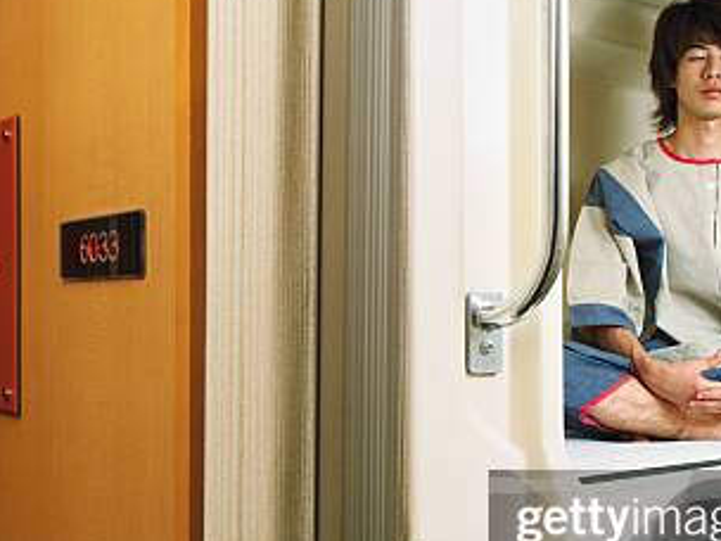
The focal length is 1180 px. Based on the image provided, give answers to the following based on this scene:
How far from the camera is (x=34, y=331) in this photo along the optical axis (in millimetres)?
1160

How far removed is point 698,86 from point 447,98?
19.6 inches

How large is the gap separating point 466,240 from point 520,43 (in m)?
0.17

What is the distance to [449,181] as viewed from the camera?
927 mm

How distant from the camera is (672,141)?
4.24 feet

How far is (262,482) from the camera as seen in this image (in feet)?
2.94

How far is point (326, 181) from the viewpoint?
3.00 ft

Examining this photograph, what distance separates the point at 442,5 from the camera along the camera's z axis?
0.93m

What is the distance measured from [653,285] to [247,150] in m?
0.53

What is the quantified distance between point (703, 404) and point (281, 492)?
0.50 m

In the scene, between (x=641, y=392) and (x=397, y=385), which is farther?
(x=641, y=392)

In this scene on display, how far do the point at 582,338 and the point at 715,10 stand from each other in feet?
1.42

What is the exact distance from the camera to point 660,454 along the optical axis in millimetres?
1037

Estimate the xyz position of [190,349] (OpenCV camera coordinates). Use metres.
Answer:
(-0.13, 0.06, 0.88)

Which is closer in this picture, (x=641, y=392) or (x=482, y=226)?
(x=482, y=226)

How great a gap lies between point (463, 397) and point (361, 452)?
0.10 m

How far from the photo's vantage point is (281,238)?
914 millimetres

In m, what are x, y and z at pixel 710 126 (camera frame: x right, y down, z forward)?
(0.39, -0.16, 1.31)

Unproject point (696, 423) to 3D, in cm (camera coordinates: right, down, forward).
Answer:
(33, 15, 116)

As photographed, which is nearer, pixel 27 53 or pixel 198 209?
pixel 198 209

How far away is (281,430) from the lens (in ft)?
2.98
